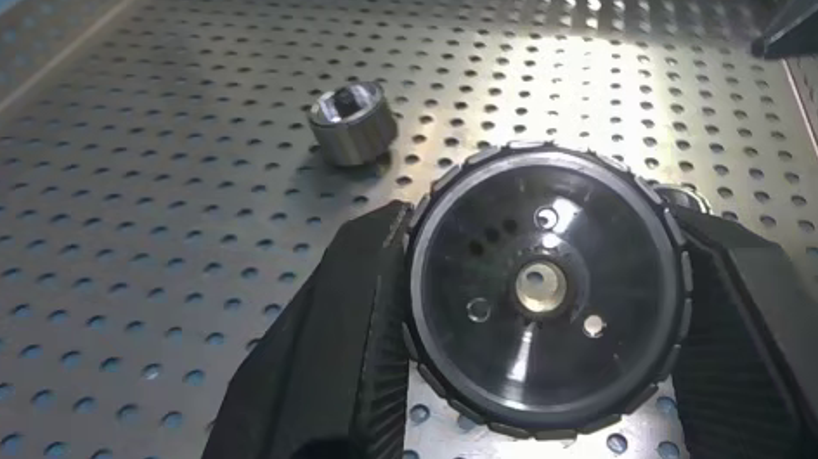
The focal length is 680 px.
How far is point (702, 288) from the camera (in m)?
0.085
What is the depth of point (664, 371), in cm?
8.7
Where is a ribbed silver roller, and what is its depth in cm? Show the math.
Position in the image: (352, 122)
Edges: (339, 89), (368, 161)
Span in pixels = √((368 - 339)² + (161 - 89)²) = 78 px
True span ≈ 3.2 cm
Depth = focal length · true span / span in pixels = 680 · 3.2 / 78 = 27.9 cm
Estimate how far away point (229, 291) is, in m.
0.237
